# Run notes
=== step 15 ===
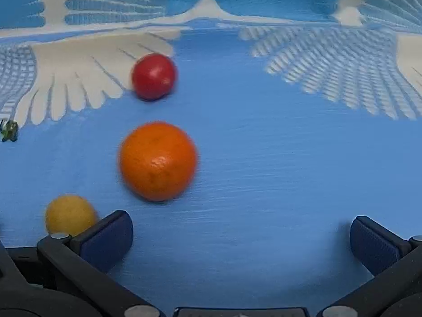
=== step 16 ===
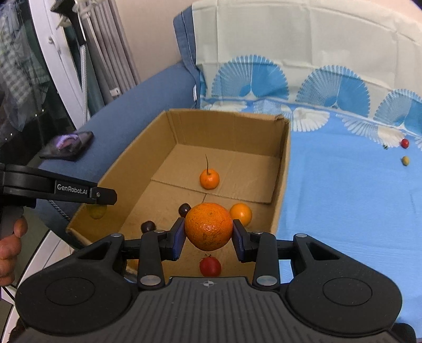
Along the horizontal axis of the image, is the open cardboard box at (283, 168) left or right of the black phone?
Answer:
Right
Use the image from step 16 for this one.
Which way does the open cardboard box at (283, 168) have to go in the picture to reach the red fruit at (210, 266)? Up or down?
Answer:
Down
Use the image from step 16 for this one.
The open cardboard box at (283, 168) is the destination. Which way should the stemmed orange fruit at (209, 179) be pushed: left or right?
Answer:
Right
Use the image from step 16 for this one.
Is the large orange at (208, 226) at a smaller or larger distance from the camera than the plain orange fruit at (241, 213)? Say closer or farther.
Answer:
Closer
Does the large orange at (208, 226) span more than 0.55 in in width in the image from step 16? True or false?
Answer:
True
